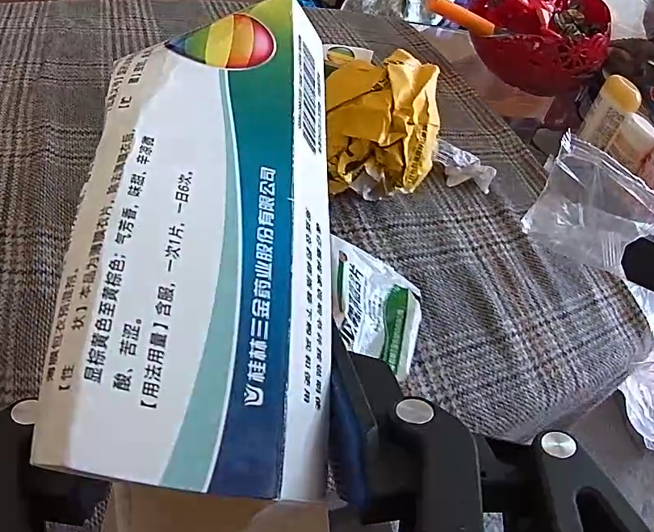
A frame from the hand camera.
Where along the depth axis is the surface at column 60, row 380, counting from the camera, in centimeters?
About 6.0 cm.
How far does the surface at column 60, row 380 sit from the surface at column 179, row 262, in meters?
About 0.027 m.
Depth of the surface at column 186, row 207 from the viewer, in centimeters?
About 8.2 cm.
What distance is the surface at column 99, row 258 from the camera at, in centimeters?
About 7.0 cm.
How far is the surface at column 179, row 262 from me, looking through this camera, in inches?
About 3.0 in.
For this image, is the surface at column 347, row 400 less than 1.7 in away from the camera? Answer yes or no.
No.
